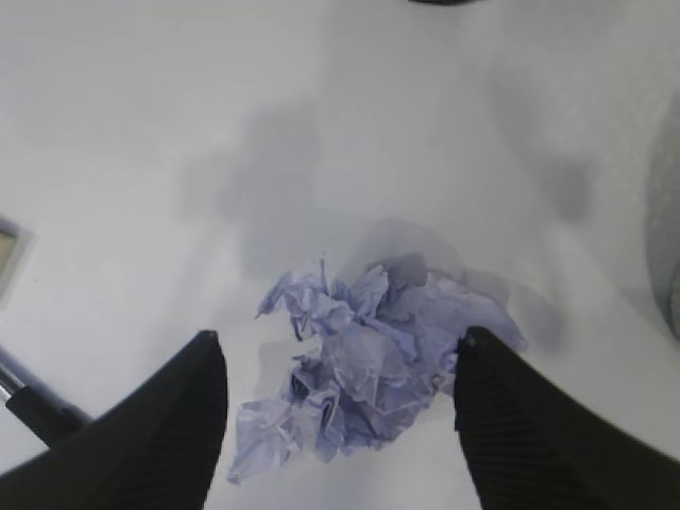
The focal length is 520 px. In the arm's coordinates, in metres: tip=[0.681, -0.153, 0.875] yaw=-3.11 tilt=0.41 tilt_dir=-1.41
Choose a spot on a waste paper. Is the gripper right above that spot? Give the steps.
Waste paper: at (372, 366)
Going straight down, the gripper lands at: (341, 316)
Gap right in the image ≈ 0.010 m
Gap up in the image ≈ -0.013 m
Image right, in the arm's axes = (cos(yaw), sin(yaw)) = (cos(-3.11), sin(-3.11)) = (-1.000, -0.032)
Image up, in the arm's axes = (-sin(yaw), cos(yaw)) = (0.032, -1.000)
Move = gap right × image right + gap up × image up = 0.010 × (-1.000, -0.032) + (-0.013) × (0.032, -1.000) = (-0.010, 0.013) m
Goal = tip + move = (0.681, -0.153) + (-0.010, 0.013) = (0.671, -0.140) m
Length of the move = √((-0.010)² + 0.013²) = 0.016 m
Lined up (within 0.02 m)? 0.016 < 0.02, so yes
